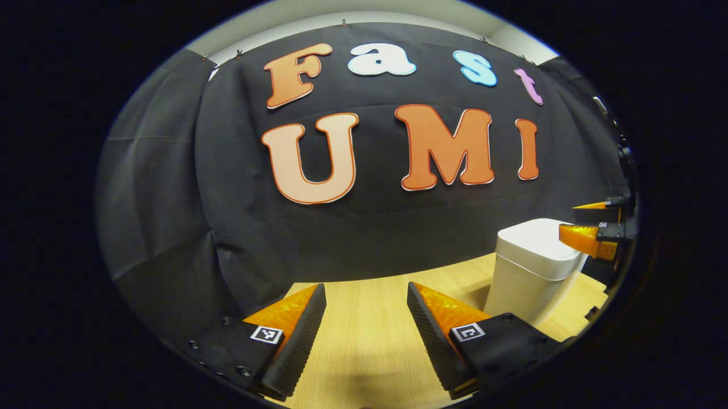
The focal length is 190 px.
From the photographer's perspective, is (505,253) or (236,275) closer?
(505,253)

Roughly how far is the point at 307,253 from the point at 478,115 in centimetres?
79.3

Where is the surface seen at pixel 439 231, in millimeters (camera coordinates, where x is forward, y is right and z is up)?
(570, 255, -88)

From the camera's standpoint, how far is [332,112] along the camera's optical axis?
461 mm

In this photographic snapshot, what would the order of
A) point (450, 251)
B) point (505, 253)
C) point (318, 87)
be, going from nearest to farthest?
point (505, 253) < point (318, 87) < point (450, 251)

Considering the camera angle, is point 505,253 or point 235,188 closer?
point 505,253

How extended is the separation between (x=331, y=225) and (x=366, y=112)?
40.3 cm

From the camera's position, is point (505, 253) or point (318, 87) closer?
point (505, 253)

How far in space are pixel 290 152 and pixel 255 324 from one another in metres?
0.531

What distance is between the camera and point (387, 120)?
0.466 metres

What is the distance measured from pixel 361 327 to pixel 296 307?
43.2 cm

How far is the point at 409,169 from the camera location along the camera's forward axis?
0.512 metres

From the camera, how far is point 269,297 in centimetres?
57.8

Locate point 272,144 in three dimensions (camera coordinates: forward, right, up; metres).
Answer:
(0.488, -0.287, 0.228)

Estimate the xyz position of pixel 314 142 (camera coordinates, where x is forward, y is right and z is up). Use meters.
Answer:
(0.490, -0.143, 0.219)

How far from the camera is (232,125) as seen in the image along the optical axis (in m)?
0.417

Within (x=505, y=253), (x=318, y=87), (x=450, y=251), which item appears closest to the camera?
(x=505, y=253)

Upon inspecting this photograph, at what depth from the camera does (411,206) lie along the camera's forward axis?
21.49 inches

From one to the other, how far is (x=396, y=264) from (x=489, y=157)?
530 millimetres

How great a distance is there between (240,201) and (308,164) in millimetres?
266

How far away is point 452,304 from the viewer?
95mm

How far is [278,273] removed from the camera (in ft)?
1.990

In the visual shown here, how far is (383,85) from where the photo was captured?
0.429m
